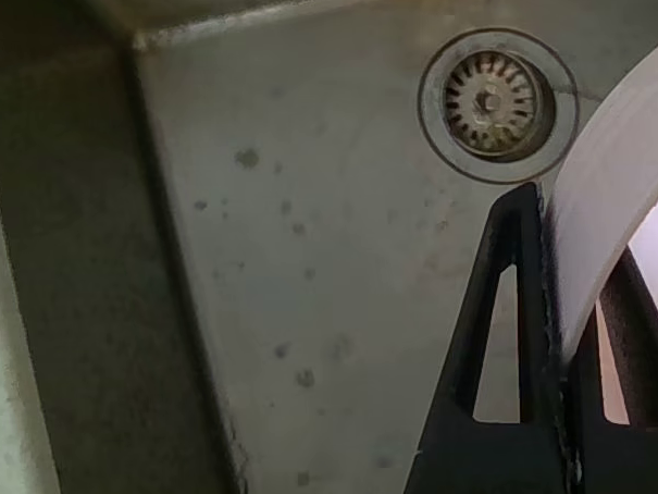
> depth check: point [263, 368] vs point [171, 484], which is farther
Answer in JSON.
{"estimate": "point [263, 368]"}
> How much larger is the depth of point [161, 456] than that of point [13, 417] (centimetres)? Answer in JSON.
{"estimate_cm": 11.5}
> How far does point [177, 102] lie from the point of view of this shot (centimetres)? Answer in JSON.
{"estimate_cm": 51.3}
> Find the depth of point [365, 492]. Use centimetres. Answer in JSON.
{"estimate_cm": 46.1}
> Could you estimate how far point [315, 187] is from the camera (centimetres)? Answer in JSON.
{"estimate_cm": 49.8}
> What's the distance between point [161, 456] and point [177, 102] (centimetres)? Answer in JSON.
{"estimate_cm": 24.7}
> Point [13, 417] to point [365, 492], how far (centimetres)? Answer in JSON.
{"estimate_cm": 26.0}
